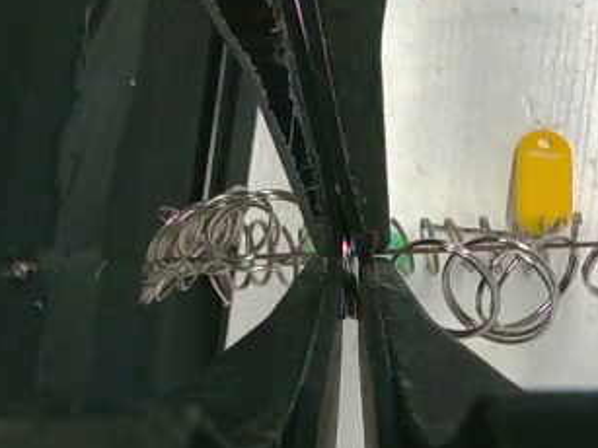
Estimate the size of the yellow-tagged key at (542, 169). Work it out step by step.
Actual size ≈ 4.3 cm
Edges: (542, 129), (542, 232)
Apparent size = 232 − 129 = 103 px
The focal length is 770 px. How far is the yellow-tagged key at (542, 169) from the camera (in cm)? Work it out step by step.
Depth = focal length × actual size / apparent size = 770 × 4.3 / 103 = 32.1 cm
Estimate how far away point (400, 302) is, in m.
0.11
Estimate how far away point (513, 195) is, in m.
0.32
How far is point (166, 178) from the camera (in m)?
0.35
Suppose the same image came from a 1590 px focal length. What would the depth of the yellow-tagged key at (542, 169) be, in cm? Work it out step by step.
Depth = focal length × actual size / apparent size = 1590 × 4.3 / 103 = 66.4 cm
